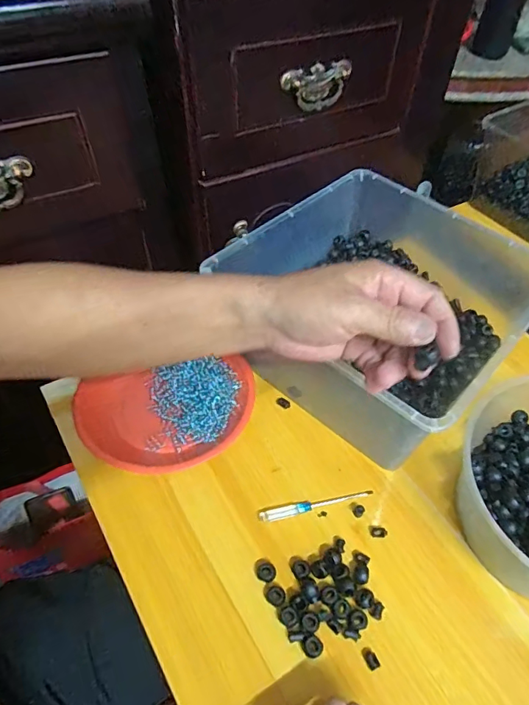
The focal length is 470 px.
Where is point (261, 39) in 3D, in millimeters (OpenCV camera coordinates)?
(0, -308, 491)

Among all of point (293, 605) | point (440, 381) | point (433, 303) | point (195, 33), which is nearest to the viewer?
point (433, 303)

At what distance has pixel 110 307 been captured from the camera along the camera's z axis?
1.143 feet

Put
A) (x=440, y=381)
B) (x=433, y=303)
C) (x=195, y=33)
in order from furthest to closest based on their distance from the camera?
(x=440, y=381) → (x=195, y=33) → (x=433, y=303)

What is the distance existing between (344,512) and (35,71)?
1.653ft

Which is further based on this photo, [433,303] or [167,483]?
[167,483]

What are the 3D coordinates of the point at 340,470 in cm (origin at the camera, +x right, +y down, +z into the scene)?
(8.8, 13.6, 52.0)

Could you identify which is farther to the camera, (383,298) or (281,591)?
(281,591)

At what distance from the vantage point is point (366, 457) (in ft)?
1.745

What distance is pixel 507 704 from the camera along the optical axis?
37.1 cm

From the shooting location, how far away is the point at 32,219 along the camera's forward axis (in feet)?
1.746

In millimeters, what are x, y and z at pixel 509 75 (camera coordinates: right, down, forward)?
(591, -659, 1131)

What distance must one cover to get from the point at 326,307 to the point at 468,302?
402 millimetres

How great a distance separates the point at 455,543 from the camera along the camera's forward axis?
1.516 ft

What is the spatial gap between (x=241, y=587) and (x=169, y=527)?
10.0 centimetres

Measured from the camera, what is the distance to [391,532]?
1.539 ft

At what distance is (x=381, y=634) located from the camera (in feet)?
1.335

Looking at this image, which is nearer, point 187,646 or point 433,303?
point 433,303

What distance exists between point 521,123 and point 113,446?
1567 millimetres

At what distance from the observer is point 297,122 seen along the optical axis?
1.870 feet

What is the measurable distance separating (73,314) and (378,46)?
1.534ft

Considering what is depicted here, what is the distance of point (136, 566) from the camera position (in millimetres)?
477

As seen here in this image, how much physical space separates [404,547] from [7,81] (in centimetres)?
56.6
